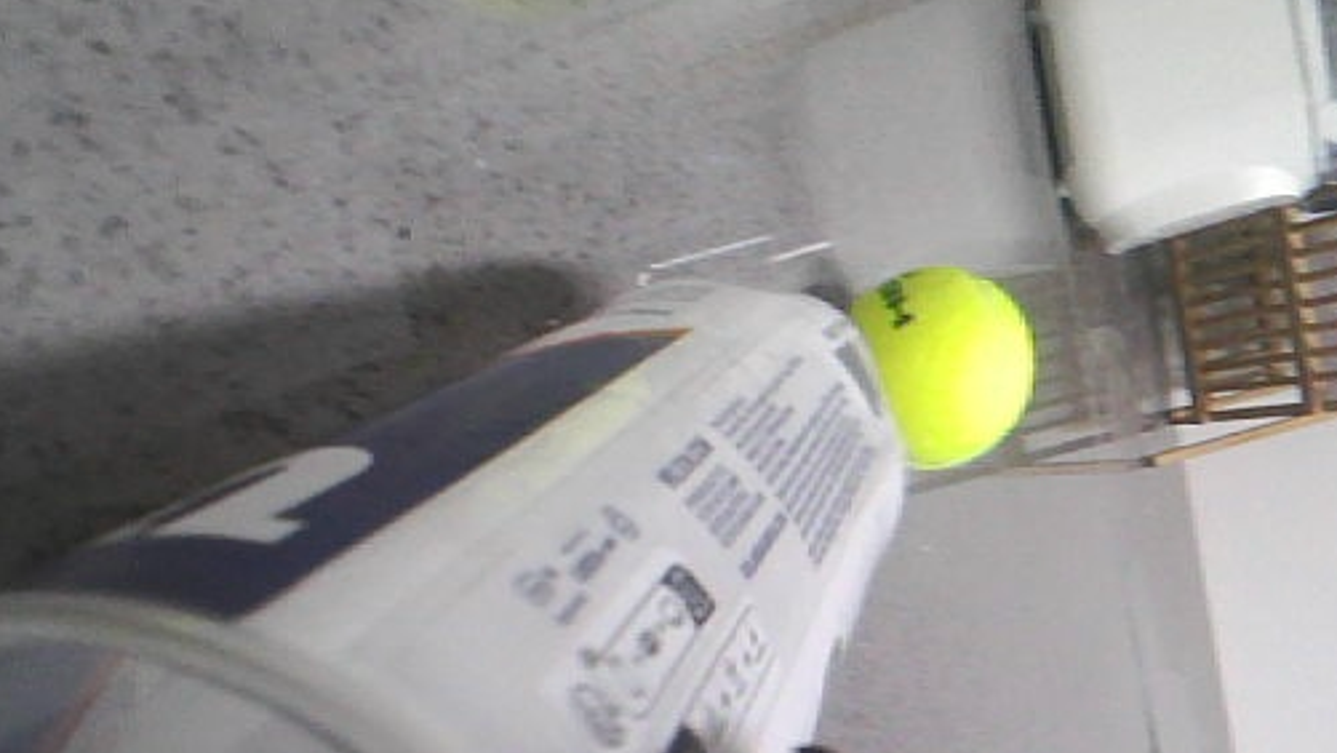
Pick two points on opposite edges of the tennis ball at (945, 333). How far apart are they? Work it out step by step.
Physical span ≈ 6.2 cm
Endpoints: (920, 270), (991, 446)
Span in pixels = √((991 - 920)² + (446 - 270)²) = 190 px
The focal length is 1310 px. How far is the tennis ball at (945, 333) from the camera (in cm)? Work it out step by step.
Depth = focal length · physical span / span in pixels = 1310 · 6.2 / 190 = 42.7 cm
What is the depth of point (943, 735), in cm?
47.9
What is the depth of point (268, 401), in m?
0.20
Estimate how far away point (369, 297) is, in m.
0.22
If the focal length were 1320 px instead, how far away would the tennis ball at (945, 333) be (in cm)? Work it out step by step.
Depth = focal length · physical span / span in pixels = 1320 · 6.2 / 190 = 43.1 cm
